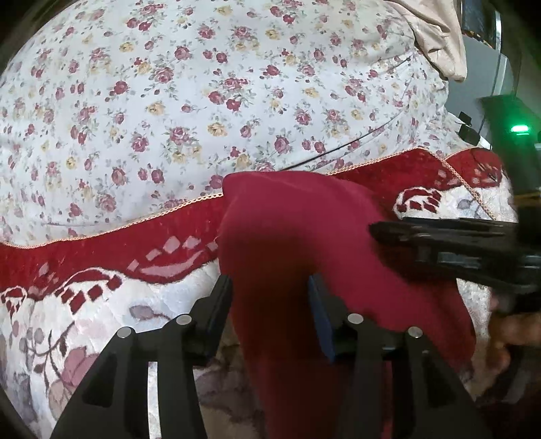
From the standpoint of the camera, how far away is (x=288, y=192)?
0.178 metres

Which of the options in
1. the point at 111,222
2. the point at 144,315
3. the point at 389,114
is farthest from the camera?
the point at 389,114

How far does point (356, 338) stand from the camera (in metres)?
0.066

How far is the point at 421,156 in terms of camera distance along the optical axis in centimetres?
33.9

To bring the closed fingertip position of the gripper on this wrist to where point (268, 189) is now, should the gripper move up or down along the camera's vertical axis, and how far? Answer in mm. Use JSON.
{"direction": "up", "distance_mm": 68}

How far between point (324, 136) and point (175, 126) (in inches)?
9.45

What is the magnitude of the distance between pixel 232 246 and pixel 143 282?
13.2cm

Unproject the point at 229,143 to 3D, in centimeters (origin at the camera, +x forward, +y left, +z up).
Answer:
(28.4, 6.1, 12.2)

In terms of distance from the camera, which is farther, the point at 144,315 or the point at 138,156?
the point at 138,156

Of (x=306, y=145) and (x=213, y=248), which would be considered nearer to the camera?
(x=213, y=248)

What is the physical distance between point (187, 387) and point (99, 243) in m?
0.318

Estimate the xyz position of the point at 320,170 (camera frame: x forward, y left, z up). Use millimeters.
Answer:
(349, -87, 99)

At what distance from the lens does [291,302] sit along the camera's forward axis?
0.117 meters

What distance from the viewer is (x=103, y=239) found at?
25.2 centimetres

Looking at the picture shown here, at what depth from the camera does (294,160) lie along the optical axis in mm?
322

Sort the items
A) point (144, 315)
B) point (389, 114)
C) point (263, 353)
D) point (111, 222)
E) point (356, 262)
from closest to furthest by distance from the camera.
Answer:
1. point (263, 353)
2. point (356, 262)
3. point (144, 315)
4. point (111, 222)
5. point (389, 114)

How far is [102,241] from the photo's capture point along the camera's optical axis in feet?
0.816

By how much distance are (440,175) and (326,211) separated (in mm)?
342

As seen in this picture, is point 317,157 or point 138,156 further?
point 317,157

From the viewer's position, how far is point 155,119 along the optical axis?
0.241 metres

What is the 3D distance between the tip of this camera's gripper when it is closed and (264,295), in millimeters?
11

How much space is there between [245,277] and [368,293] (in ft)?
0.273

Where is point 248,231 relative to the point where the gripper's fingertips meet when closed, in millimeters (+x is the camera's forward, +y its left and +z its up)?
(22, 16, 31)

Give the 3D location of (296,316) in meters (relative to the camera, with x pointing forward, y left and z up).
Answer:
(0.111, -0.015, -0.051)

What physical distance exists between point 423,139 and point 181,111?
0.534 m

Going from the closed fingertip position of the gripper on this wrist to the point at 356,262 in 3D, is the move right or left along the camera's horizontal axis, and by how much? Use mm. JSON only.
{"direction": "right", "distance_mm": 60}

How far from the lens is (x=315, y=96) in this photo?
12.10 inches
